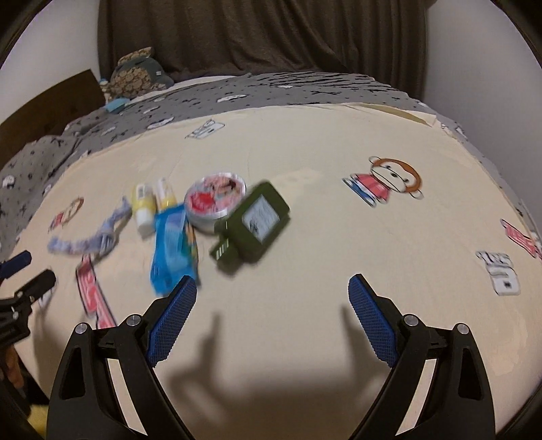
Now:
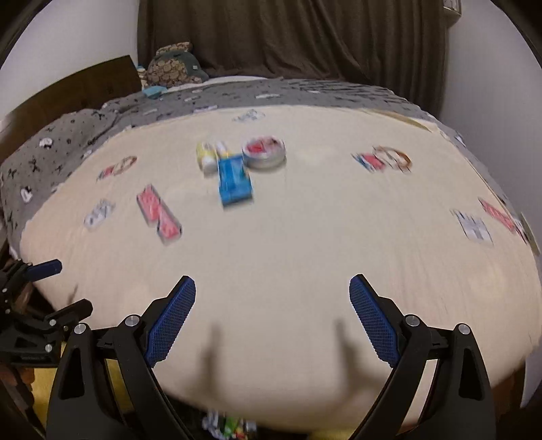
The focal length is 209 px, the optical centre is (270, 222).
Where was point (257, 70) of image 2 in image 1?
[224, 68]
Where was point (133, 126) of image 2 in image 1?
[89, 152]
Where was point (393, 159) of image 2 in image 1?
[398, 177]
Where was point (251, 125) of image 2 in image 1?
[206, 140]
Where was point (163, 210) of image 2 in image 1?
[98, 295]
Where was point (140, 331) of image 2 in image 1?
on the gripper
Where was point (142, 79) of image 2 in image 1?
[105, 92]
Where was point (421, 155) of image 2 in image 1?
[430, 164]
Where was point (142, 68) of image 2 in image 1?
[105, 81]
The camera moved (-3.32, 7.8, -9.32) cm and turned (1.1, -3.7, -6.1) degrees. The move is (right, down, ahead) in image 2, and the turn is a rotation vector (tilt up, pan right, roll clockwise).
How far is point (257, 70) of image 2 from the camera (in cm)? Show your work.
Same point in image 1: (224, 68)
Lens distortion: too large to triangulate
Estimated depth: about 124.6 cm
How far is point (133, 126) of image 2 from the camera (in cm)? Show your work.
Same point in image 1: (89, 152)
Lens distortion: too large to triangulate
Estimated depth: about 64.1 cm
